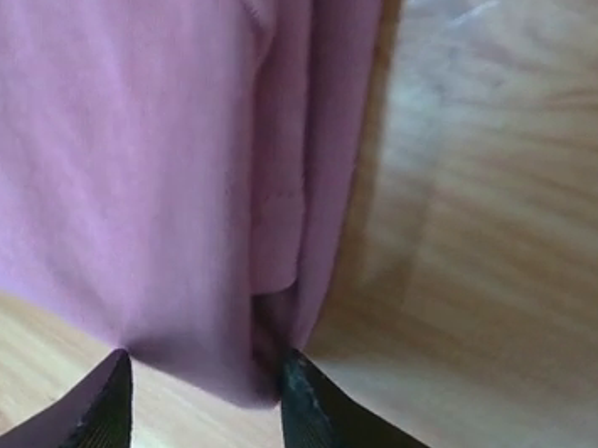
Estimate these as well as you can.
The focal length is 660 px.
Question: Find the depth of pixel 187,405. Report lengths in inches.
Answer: 7.3 inches.

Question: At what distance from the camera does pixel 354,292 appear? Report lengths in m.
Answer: 0.136 meters.

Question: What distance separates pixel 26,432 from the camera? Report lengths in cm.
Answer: 9.1 centimeters.

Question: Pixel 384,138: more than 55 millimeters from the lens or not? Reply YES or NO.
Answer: YES.

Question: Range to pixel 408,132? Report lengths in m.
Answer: 0.118 meters.

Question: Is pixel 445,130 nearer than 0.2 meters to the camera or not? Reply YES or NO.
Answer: YES.

